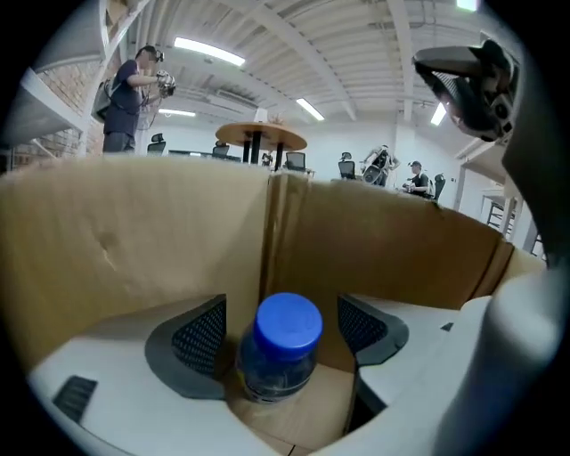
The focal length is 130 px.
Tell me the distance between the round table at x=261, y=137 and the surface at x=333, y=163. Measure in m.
3.58 m
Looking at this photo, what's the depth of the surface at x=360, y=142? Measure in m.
3.36 m
